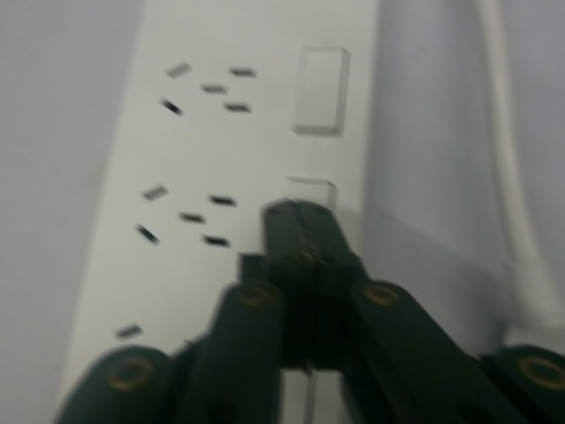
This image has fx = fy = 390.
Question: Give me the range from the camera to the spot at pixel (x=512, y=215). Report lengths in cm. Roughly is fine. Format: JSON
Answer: {"value_cm": 11}

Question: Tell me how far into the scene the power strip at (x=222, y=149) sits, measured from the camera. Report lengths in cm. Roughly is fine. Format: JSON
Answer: {"value_cm": 12}

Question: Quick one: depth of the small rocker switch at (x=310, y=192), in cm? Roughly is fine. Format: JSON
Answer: {"value_cm": 11}

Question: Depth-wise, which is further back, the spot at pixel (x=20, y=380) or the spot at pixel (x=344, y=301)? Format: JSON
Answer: {"value": "spot at pixel (x=20, y=380)"}

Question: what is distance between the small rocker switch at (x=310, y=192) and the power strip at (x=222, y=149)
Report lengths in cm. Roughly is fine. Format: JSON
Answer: {"value_cm": 3}

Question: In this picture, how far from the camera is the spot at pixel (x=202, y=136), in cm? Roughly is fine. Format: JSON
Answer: {"value_cm": 12}

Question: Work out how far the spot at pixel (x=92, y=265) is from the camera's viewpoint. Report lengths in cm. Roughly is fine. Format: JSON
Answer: {"value_cm": 12}

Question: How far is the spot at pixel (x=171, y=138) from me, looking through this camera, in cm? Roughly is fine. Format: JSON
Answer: {"value_cm": 13}

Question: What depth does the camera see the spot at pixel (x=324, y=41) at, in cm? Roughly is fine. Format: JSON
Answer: {"value_cm": 12}

